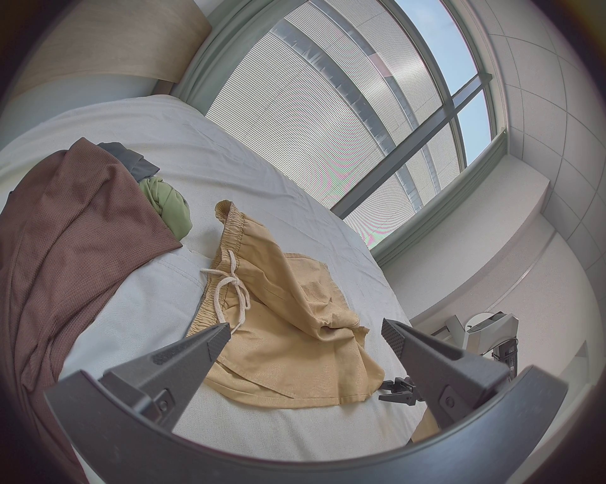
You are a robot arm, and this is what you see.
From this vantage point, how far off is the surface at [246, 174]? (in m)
0.600 m.

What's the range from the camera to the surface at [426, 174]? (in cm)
135.9 cm.

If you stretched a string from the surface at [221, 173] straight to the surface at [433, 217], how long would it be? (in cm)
218.3 cm.

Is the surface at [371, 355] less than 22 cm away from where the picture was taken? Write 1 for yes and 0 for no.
0

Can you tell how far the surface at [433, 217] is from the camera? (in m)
1.631 m.

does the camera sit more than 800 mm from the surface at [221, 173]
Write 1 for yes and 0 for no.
0

